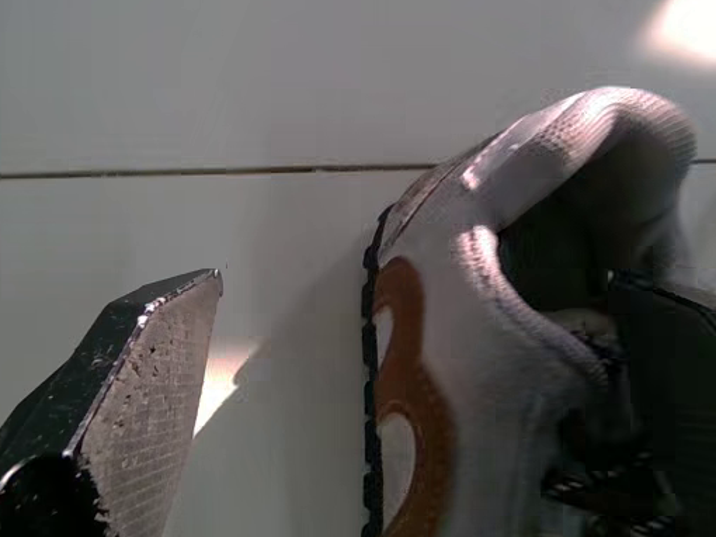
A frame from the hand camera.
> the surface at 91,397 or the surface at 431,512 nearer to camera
The surface at 91,397
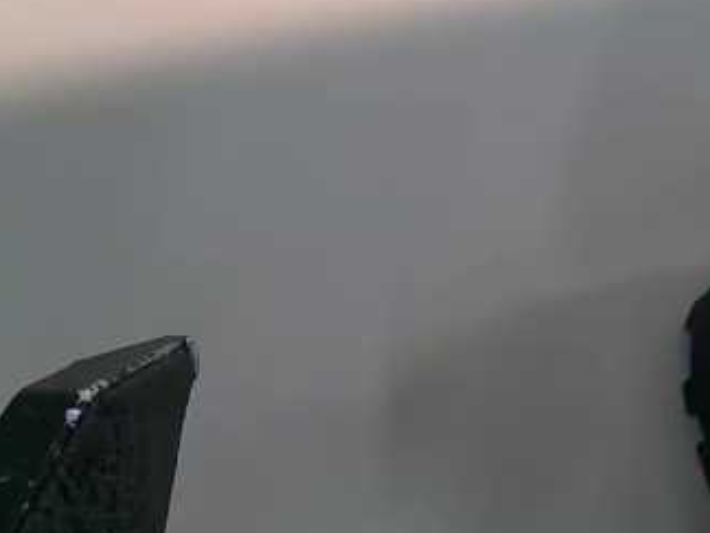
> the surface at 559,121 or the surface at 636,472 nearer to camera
The surface at 636,472
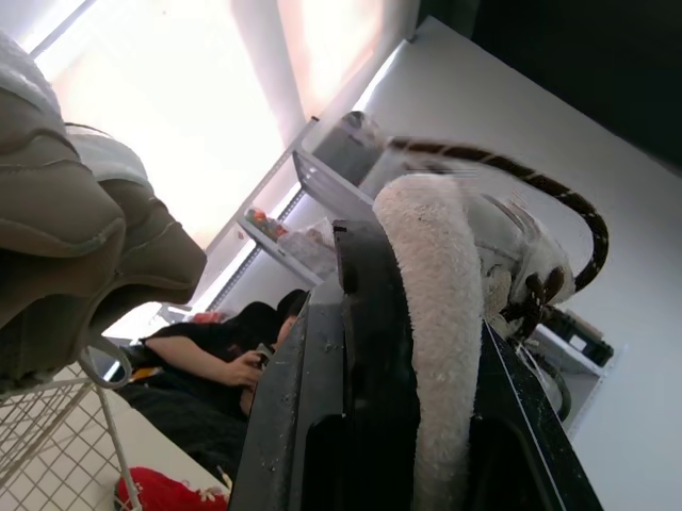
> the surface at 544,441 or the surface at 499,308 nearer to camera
The surface at 544,441
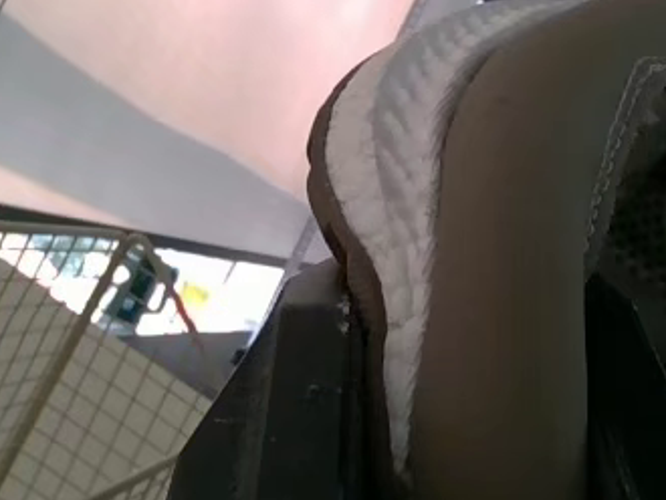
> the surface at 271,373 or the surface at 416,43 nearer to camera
The surface at 271,373
